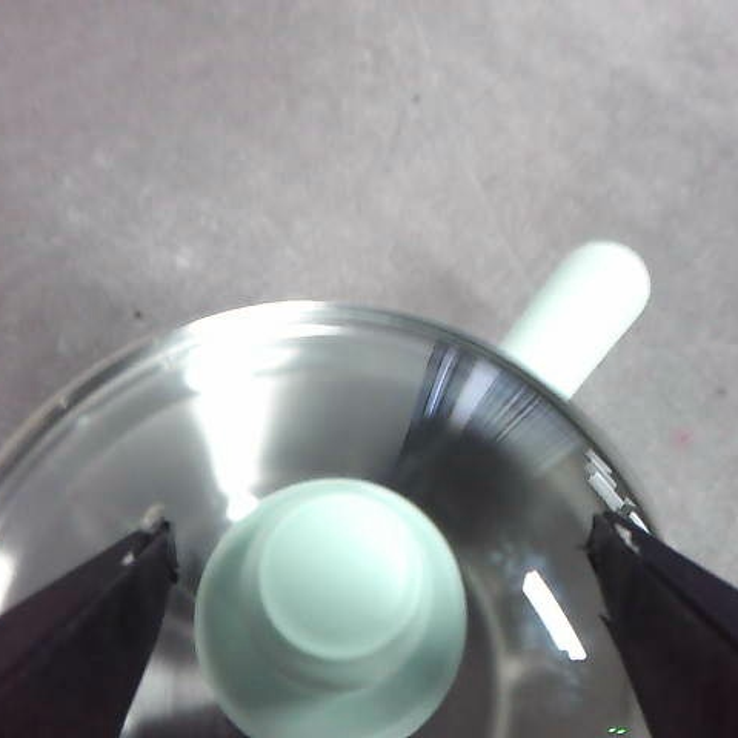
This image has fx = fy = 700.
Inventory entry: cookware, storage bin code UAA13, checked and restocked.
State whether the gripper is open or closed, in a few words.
It is open.
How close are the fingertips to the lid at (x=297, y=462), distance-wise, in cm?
Approx. 8.2 centimetres
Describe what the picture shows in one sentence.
A shiny metal lid with a pale mint-green round knob sits between dark gripper fingers, with a pale green handle sticking out behind it over a grey surface.
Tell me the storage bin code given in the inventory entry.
UAA13
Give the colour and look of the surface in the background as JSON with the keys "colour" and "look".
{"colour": "grey", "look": "mottled, with small specks"}
